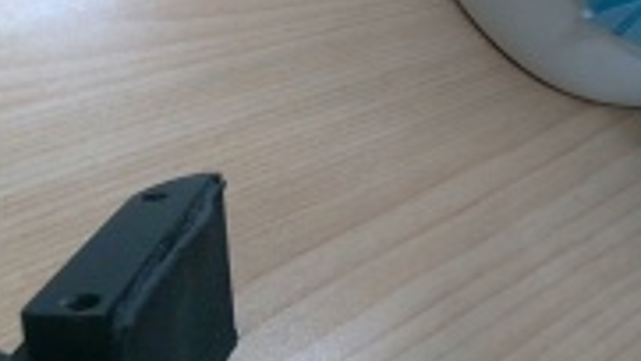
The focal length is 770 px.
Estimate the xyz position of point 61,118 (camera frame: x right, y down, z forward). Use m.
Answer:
(-0.071, -0.017, 0.226)

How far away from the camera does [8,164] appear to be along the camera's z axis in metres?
0.214

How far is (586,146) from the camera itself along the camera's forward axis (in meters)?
0.233

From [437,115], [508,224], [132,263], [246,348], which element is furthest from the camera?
[437,115]

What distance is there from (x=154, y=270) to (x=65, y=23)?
0.605ft

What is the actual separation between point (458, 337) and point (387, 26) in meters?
0.119

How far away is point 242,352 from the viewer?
0.597 feet

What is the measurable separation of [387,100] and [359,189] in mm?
37

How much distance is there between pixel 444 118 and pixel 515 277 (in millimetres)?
60

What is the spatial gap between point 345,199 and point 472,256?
0.038 m

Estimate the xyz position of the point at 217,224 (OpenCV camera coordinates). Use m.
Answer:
(-0.013, 0.006, 0.105)

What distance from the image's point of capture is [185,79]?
0.240 m

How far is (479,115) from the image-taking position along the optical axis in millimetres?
238

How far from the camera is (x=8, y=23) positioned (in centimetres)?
25.0

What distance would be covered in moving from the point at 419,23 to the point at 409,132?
0.053m

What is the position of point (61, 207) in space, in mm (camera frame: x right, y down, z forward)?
(-65, 7, 206)

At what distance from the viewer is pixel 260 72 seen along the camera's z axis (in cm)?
24.4

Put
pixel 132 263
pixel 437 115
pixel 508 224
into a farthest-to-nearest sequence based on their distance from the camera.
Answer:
pixel 437 115 > pixel 508 224 > pixel 132 263

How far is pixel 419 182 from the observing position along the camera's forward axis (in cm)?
21.9

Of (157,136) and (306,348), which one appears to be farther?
(157,136)

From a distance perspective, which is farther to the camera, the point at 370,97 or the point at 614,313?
the point at 370,97

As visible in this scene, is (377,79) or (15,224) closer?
(15,224)

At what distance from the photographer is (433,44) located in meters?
0.259
